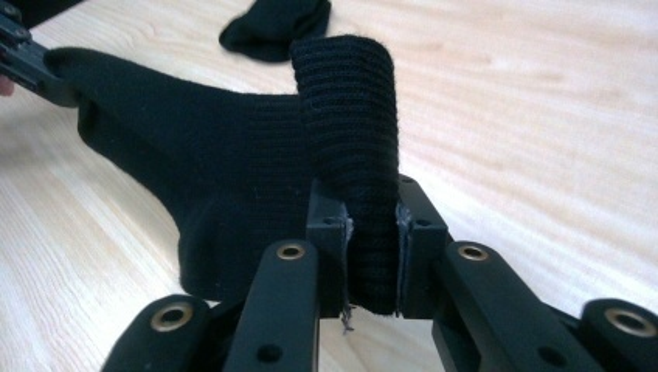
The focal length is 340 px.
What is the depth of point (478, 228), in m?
0.180
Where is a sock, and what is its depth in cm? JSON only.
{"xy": [280, 20], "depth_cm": 29.6}
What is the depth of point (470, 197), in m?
0.191
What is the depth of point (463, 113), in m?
0.229
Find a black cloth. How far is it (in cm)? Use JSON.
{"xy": [233, 132], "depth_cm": 13.2}
